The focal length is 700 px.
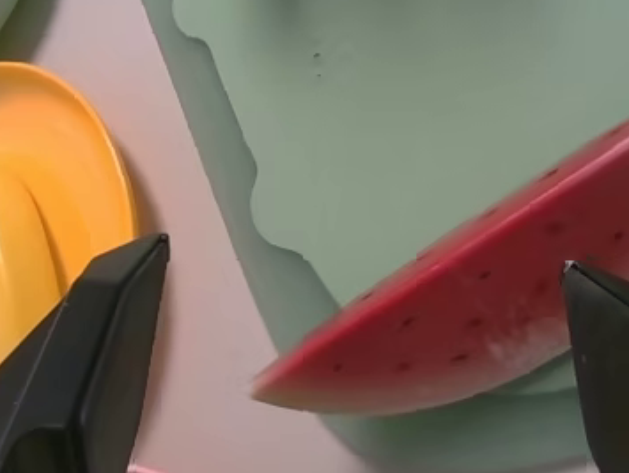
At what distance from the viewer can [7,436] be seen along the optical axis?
0.247 feet

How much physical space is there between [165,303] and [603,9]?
0.628ft

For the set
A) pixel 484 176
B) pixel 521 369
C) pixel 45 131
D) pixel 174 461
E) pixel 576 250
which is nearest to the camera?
pixel 576 250

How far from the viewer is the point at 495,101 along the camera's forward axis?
0.752ft

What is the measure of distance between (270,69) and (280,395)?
0.475 ft

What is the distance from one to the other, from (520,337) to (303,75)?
0.13 meters

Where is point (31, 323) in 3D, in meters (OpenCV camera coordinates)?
(-0.119, 0.036, 0.290)

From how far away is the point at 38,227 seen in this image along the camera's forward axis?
1.012 feet

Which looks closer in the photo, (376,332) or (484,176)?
(376,332)

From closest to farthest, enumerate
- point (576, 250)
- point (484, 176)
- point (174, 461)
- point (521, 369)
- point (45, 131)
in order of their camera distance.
1. point (576, 250)
2. point (521, 369)
3. point (484, 176)
4. point (174, 461)
5. point (45, 131)

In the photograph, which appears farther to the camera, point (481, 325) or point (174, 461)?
point (174, 461)

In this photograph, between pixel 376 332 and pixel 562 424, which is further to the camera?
pixel 562 424

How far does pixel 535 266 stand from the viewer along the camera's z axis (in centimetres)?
16.5

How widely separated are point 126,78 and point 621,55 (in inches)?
8.02

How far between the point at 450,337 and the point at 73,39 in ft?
0.81

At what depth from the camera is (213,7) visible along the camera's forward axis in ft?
0.96

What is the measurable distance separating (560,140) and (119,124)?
0.620 ft

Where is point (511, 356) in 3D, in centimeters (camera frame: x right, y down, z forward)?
(5.3, 3.3, 19.0)

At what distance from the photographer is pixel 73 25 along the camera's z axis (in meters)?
0.33

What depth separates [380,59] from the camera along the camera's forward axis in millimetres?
251

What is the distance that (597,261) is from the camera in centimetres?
16.8

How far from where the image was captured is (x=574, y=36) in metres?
0.22

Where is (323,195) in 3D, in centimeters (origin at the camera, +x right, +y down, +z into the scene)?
(0.3, -1.5, 25.5)
